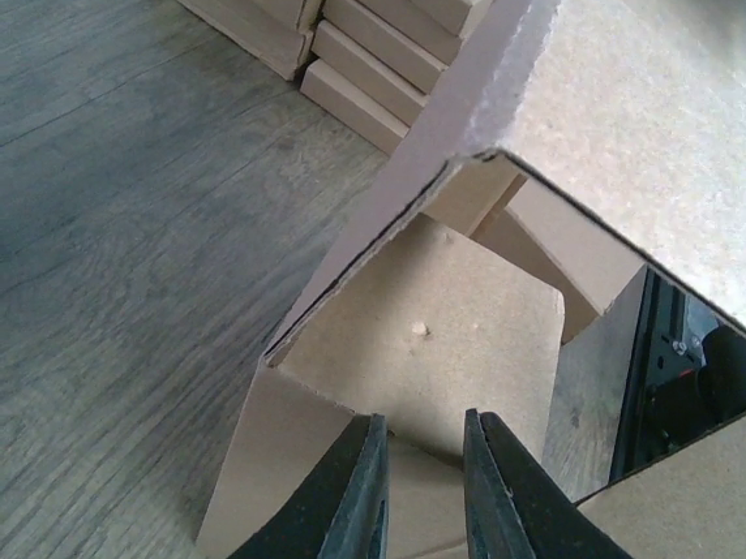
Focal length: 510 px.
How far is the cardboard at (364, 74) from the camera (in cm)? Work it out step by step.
Physical size ~ 3.5 cm
Opposite edges: (356, 86), (377, 58)
Size in the image = sqrt((377 - 356)**2 + (86 - 58)**2) = 35 px
Distance = focal length * physical size / size in the image = 510 * 3.5 / 35 = 51.0 cm
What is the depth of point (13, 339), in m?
0.30
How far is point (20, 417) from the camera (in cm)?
28.2
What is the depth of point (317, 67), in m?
0.51
